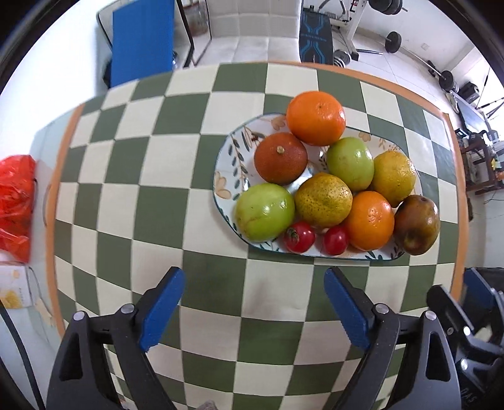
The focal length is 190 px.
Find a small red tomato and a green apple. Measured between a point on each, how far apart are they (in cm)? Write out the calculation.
Small red tomato: pixel (300, 235), depth ≈ 17.7 cm
Green apple: pixel (265, 208), depth ≈ 16.9 cm
Offset in the image plane ≈ 4.2 cm
Depth offset = 17.7 − 16.9 = 0.8 cm
Distance = √(offset in the image plane² + depth offset²) = √(4.2² + 0.8²) = 4.3 cm
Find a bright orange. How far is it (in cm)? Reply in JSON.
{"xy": [315, 115], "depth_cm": 16.1}
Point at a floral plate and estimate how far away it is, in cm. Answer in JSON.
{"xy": [235, 174], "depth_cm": 21.6}
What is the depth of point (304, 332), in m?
0.213
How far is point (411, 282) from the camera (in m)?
0.211
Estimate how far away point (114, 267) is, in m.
0.227
